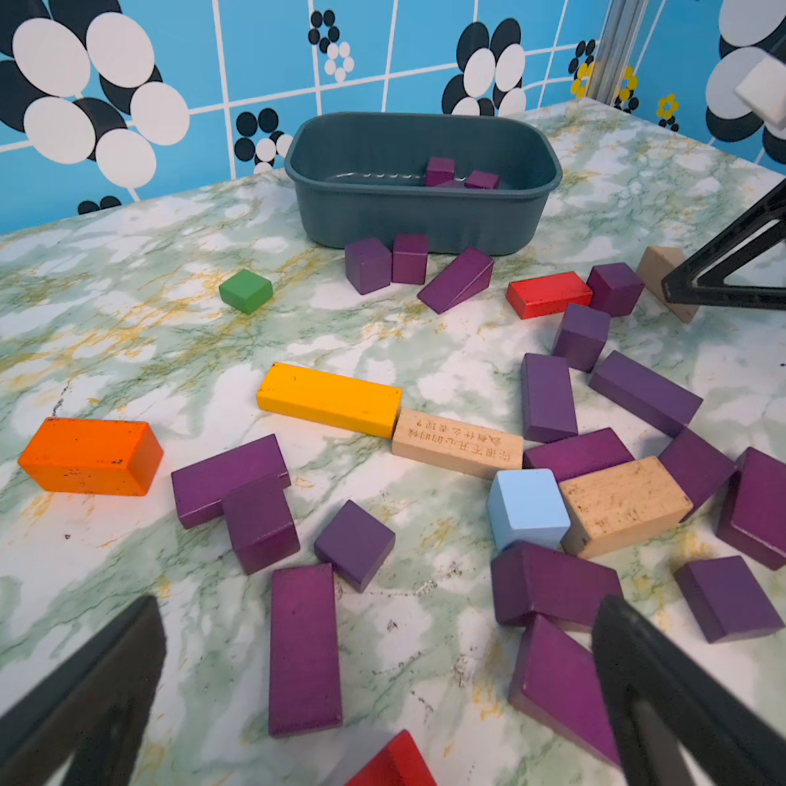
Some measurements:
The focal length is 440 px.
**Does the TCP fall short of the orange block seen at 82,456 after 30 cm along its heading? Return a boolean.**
false

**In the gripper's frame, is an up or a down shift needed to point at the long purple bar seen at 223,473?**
down

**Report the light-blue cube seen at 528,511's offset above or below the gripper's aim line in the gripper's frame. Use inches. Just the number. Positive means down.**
2.7

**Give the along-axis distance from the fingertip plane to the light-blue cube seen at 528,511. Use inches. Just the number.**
3.9

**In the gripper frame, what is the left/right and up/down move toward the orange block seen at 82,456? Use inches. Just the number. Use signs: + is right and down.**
(-6.0, 2.2)

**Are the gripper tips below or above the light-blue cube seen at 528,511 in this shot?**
below

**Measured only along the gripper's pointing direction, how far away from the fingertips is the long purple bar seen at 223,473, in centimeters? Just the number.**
13.2

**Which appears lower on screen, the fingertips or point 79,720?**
point 79,720

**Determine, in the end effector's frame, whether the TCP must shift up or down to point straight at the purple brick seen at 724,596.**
down

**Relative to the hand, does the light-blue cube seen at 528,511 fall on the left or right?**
right

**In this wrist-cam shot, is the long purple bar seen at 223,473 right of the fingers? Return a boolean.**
false

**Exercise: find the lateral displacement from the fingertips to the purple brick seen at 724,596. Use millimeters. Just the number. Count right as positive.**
165

